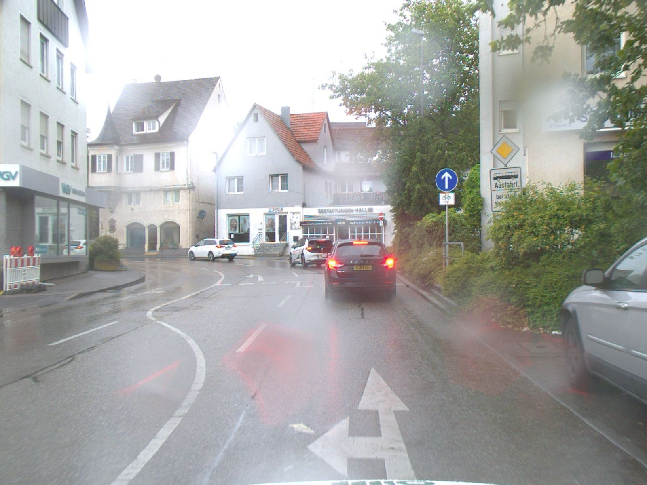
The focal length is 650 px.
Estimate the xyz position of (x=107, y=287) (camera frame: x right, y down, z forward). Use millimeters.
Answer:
(-7531, 1505, 23118)

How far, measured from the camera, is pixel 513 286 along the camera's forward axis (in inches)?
438

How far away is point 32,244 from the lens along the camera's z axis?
22.6 meters

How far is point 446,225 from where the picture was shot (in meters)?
21.7

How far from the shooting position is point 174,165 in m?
55.6

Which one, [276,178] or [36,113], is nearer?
[36,113]

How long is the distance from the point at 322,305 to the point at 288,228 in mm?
36944

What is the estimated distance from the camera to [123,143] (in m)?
57.7

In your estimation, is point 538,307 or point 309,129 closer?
point 538,307

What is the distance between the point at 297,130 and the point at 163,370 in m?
50.1

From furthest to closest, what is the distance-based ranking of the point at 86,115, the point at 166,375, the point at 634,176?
the point at 86,115
the point at 634,176
the point at 166,375

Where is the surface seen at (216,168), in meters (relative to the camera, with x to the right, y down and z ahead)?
(-8.68, -5.75, 53.69)

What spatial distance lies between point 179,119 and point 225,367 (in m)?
52.5

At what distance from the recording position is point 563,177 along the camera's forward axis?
1497 centimetres

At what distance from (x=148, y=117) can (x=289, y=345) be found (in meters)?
51.9

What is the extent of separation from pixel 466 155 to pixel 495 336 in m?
22.4

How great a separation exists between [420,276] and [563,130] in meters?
6.09

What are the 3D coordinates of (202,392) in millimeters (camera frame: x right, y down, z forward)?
(-1256, 1486, 6841)

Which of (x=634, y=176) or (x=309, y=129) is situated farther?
(x=309, y=129)

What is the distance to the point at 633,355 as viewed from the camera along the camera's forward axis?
5.20 m

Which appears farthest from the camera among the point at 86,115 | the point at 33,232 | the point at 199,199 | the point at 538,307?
the point at 199,199

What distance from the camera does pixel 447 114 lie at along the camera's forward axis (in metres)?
33.4

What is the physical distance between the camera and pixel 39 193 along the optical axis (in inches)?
892
